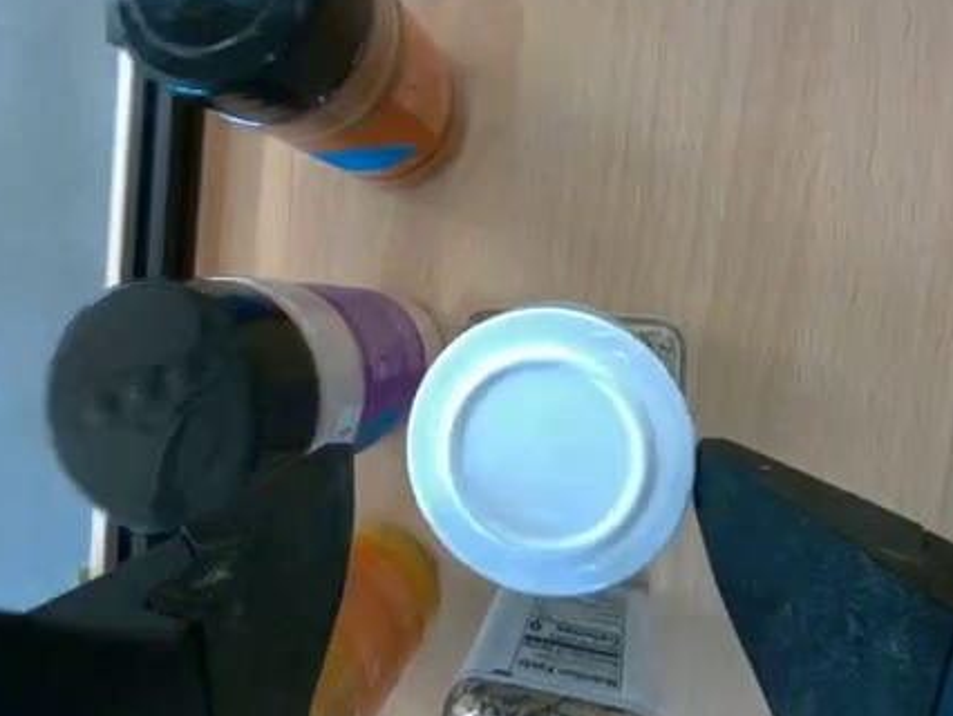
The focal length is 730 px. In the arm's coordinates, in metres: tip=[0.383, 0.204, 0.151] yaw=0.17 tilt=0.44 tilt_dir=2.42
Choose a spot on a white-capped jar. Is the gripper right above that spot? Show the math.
White-capped jar: at (553, 450)
Where the gripper would land: (524, 469)
Gap right in the picture ~ 0.004 m
Gap up in the picture ~ 0.003 m
Picture right, in the arm's axes = (cos(yaw), sin(yaw)) = (cos(0.17), sin(0.17)) = (0.986, 0.169)
Picture up, in the arm's axes = (-sin(yaw), cos(yaw)) = (-0.169, 0.986)
Move = gap right * picture right + gap up * picture up = 0.004 * (0.986, 0.169) + 0.003 * (-0.169, 0.986) = (0.003, 0.004) m
New position = tip + move = (0.383, 0.204) + (0.003, 0.004) = (0.386, 0.208) m
Distance to move = sqrt(0.003**2 + 0.004**2) = 0.005 m
Lined up (within 0.02 m)? 0.005 < 0.02, so yes
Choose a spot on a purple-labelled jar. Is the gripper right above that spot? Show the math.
Purple-labelled jar: at (343, 361)
Where the gripper would land: (524, 469)
Gap right in the picture ~ -0.044 m
Gap up in the picture ~ 0.015 m
Picture right, in the arm's axes = (cos(yaw), sin(yaw)) = (cos(0.17), sin(0.17)) = (0.986, 0.169)
Picture up, in the arm's axes = (-sin(yaw), cos(yaw)) = (-0.169, 0.986)
Move = gap right * picture right + gap up * picture up = -0.044 * (0.986, 0.169) + 0.015 * (-0.169, 0.986) = (-0.046, 0.007) m
New position = tip + move = (0.383, 0.204) + (-0.046, 0.007) = (0.337, 0.211) m
Distance to move = sqrt((-0.046)**2 + 0.007**2) = 0.047 m
Lined up (within 0.02 m)? 0.047 >= 0.02, so no
